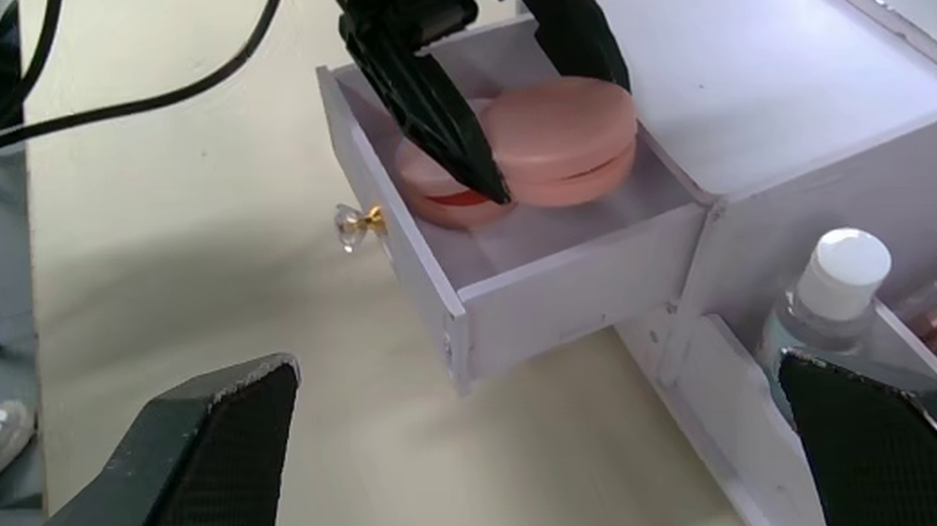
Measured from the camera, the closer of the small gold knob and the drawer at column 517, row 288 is the drawer.
